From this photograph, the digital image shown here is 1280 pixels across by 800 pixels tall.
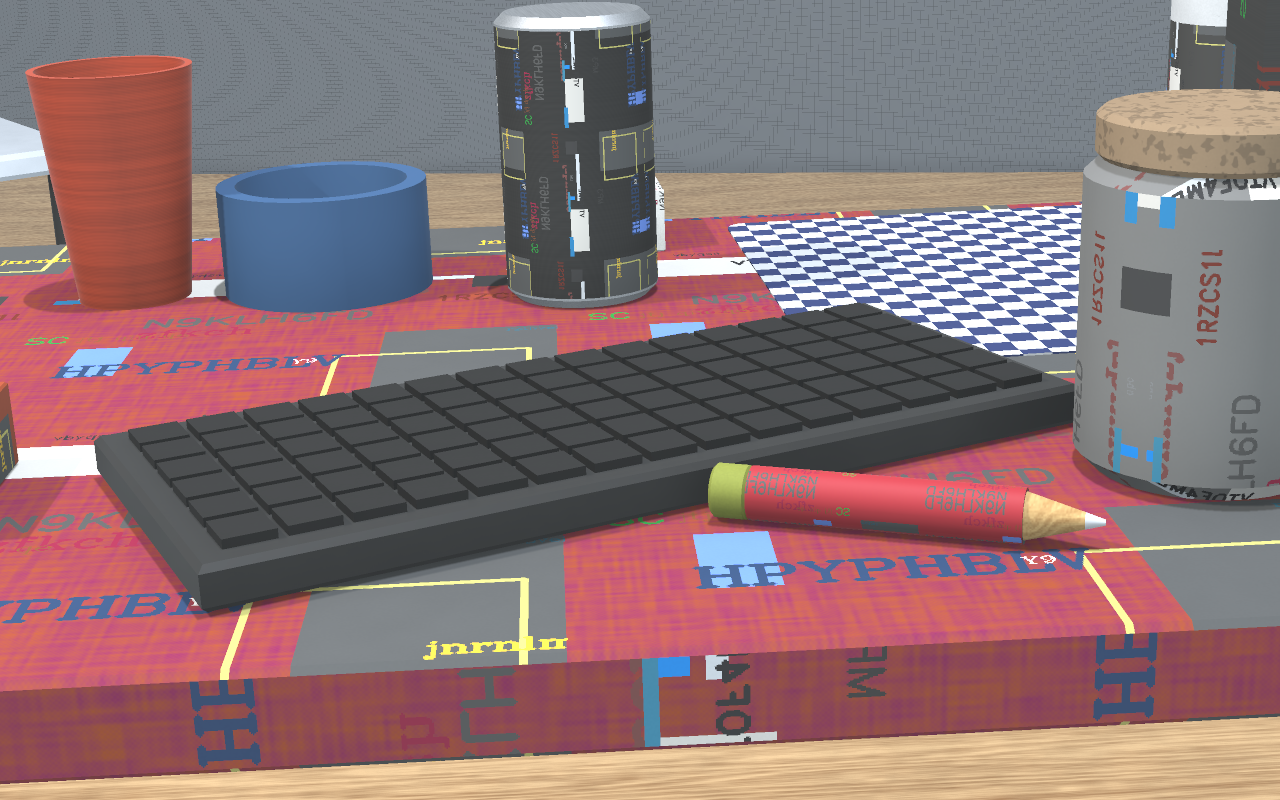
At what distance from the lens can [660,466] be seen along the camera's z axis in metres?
0.57

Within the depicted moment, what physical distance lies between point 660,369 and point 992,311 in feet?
0.60

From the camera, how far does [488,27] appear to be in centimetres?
432.3

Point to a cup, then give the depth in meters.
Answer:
(121, 174), 0.808 meters

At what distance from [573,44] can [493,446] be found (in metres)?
0.24

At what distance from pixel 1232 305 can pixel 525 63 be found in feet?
1.10

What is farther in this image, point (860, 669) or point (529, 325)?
point (529, 325)

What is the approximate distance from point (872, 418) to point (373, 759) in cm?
20.6

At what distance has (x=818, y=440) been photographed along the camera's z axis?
1.956ft

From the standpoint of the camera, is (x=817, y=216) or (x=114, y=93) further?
(x=817, y=216)

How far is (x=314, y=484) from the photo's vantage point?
57.0cm

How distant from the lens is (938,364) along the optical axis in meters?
0.66

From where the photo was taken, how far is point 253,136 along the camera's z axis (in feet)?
14.72

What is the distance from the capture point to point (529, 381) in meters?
0.66

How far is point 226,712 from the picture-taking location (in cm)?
48.6

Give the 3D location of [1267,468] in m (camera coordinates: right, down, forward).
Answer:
(0.186, 0.020, 0.565)

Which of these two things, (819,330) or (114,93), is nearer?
(819,330)

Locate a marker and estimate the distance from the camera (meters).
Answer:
(890, 504), 0.549 meters

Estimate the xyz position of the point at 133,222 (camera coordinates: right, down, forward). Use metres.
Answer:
(-0.217, -0.076, 0.817)
